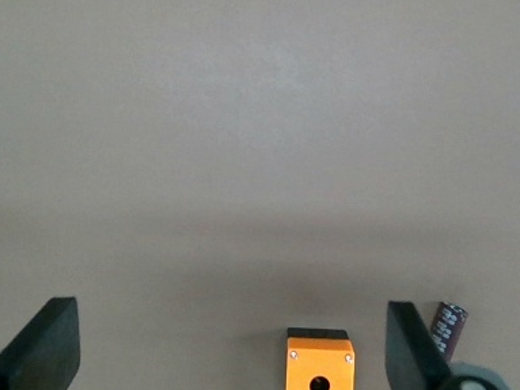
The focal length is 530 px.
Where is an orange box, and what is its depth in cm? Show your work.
Position in the image: (321, 358)
Opposite edges: (287, 374), (353, 377)
Size in pixels = √((353 − 287)² + (377 − 374)²) = 66 px
Physical size ≈ 7.1 cm
Distance from the camera = focal length × physical size / size in pixels = 530 × 7.1 / 66 = 57.0 cm
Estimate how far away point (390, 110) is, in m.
0.623
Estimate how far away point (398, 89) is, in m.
0.623
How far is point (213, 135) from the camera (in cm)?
62.5
